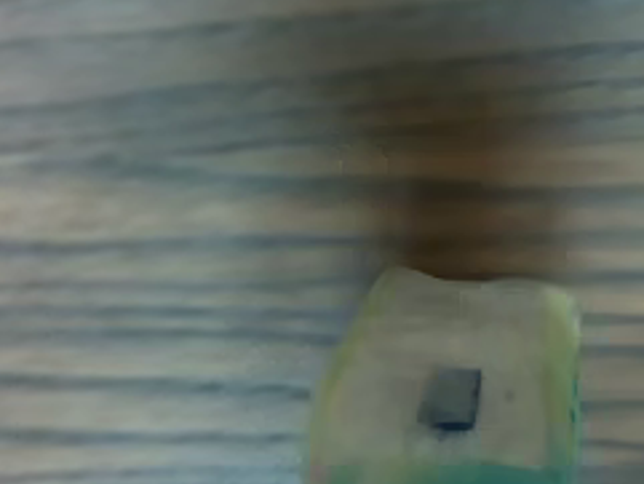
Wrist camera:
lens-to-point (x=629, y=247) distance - 0.132 m
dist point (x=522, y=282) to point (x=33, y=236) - 0.076 m
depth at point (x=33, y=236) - 0.142 m
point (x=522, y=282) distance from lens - 0.135 m
